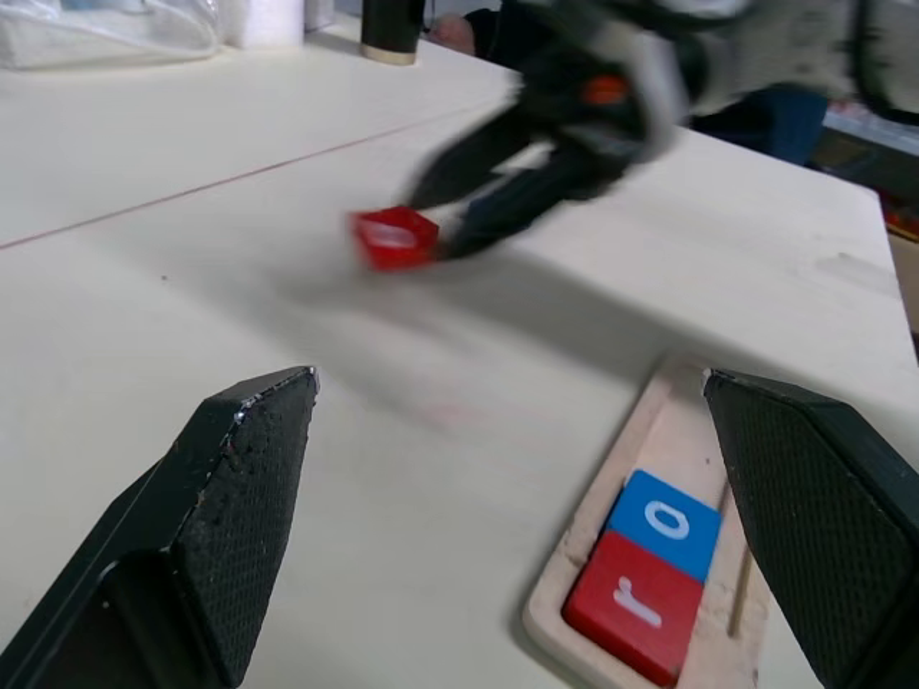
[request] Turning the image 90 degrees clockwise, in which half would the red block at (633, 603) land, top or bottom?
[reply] bottom
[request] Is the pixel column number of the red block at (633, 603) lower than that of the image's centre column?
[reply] no
